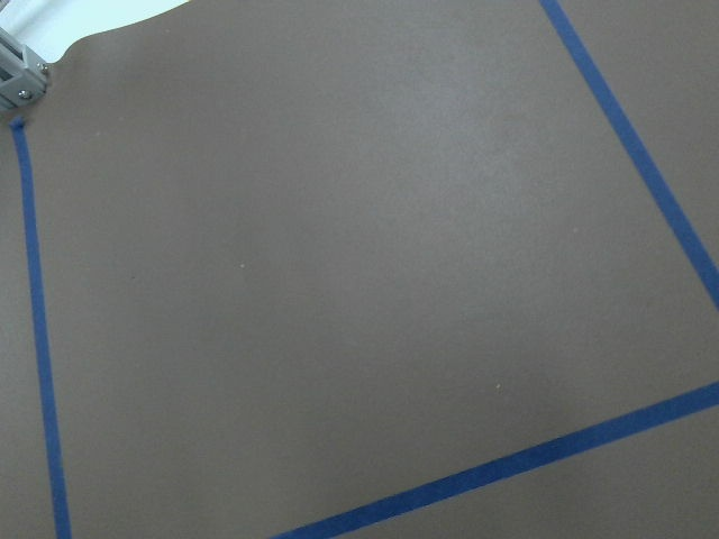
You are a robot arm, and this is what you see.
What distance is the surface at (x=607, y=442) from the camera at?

10.3 inches

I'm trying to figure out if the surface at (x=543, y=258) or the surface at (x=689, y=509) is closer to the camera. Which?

The surface at (x=689, y=509)

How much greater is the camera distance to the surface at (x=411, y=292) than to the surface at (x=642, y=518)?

2.3 inches

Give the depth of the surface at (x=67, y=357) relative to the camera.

13.7 inches

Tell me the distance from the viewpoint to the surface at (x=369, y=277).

12.5 inches

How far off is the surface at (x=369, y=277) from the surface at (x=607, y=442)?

6.1 inches

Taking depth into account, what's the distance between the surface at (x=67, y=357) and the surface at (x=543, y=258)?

12.3 inches

